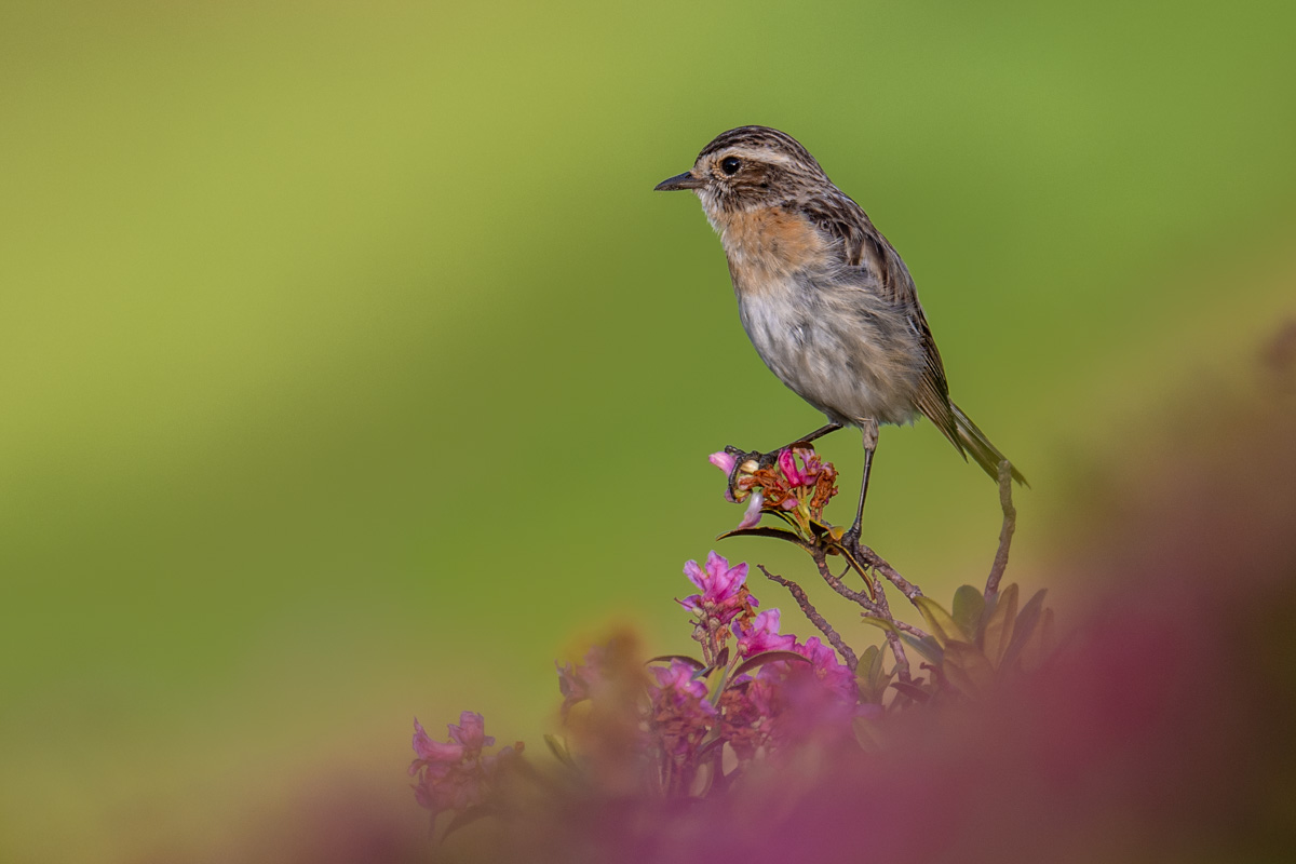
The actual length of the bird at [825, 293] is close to 11.8 cm.
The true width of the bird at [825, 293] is 4.3 cm.
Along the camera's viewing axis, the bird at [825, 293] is 45.8 cm out.
